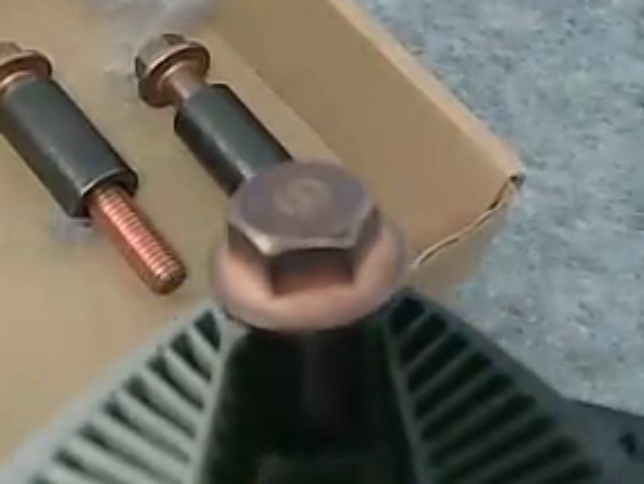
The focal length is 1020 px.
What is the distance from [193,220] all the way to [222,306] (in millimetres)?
143

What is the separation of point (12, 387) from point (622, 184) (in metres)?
0.160

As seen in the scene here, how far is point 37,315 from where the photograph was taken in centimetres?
23.3

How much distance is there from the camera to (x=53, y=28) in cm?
28.4

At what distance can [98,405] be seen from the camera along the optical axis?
104 mm

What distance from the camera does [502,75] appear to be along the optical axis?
28.9 centimetres

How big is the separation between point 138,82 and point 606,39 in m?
0.141

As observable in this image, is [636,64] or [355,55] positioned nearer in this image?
[355,55]

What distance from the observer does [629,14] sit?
1.032 feet

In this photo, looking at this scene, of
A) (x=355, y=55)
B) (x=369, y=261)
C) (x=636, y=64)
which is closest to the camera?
(x=369, y=261)

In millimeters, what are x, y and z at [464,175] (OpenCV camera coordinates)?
(35, -16, 245)

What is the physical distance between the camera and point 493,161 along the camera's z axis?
9.34 inches

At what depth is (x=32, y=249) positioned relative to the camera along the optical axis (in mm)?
242

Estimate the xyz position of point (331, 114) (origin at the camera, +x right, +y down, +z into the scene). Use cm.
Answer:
(0.2, -3.4, 27.3)

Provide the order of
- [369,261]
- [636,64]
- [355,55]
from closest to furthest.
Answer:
[369,261], [355,55], [636,64]

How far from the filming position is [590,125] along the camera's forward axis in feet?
0.927

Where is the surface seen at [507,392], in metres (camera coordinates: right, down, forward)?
(0.018, 0.015, 0.100)

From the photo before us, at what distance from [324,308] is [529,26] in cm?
21.9

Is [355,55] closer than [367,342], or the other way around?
[367,342]

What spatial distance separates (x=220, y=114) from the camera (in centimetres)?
25.9

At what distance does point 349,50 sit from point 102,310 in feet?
0.294

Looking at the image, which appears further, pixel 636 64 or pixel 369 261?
pixel 636 64

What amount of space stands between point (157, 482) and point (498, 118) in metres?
0.202
